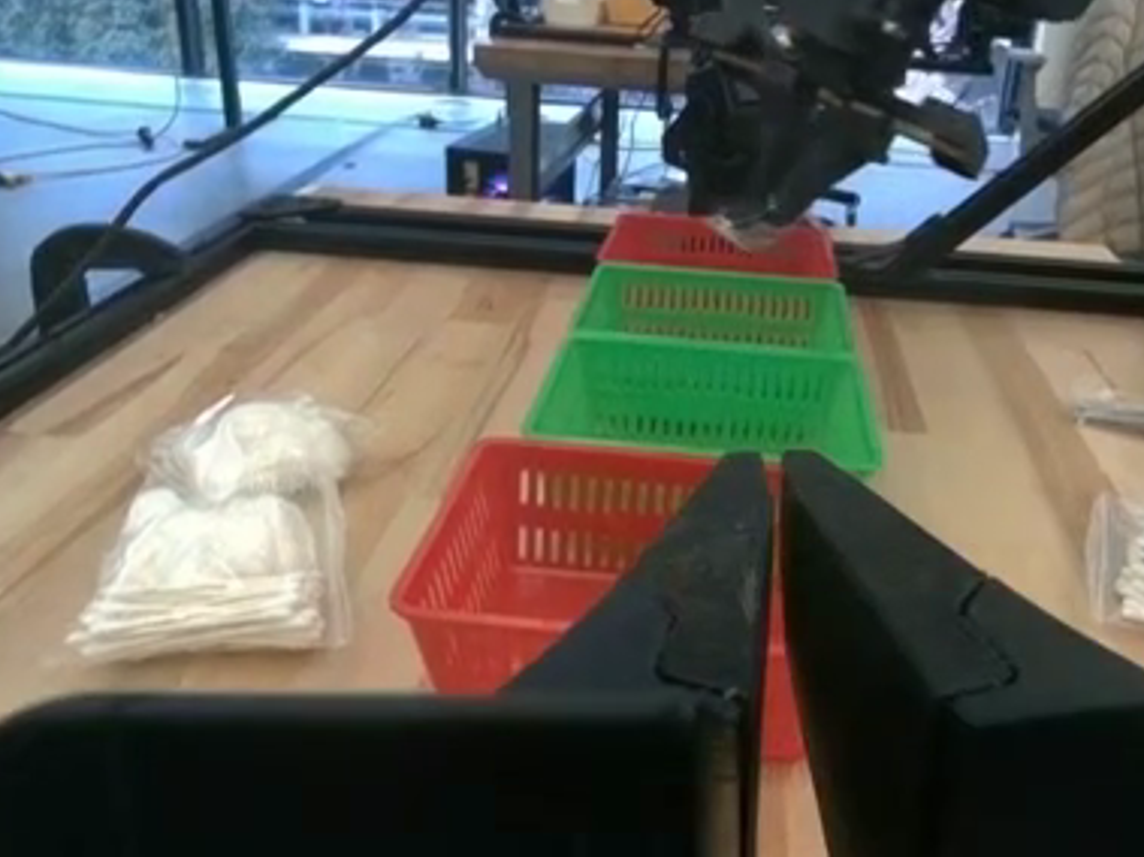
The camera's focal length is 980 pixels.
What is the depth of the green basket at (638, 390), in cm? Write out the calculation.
Physical size ≈ 15.4 cm
Edge pixels: (546, 379), (870, 415)
Size in the image = √((870 - 546)² + (415 - 379)²) = 326 px
Depth = focal length × physical size / size in the image = 980 × 15.4 / 326 = 46.3 cm
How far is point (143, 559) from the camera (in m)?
0.357
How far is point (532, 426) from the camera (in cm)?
41.6
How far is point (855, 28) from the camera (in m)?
0.493
